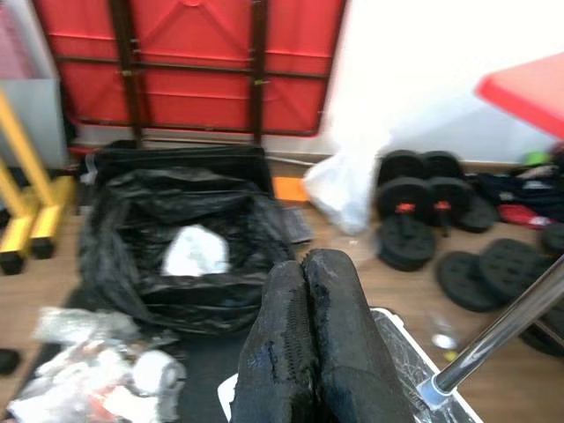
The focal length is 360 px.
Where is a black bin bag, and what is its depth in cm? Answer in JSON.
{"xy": [152, 200], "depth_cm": 96.1}
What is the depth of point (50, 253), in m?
1.045
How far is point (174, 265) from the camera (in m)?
0.895
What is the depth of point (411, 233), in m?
1.147
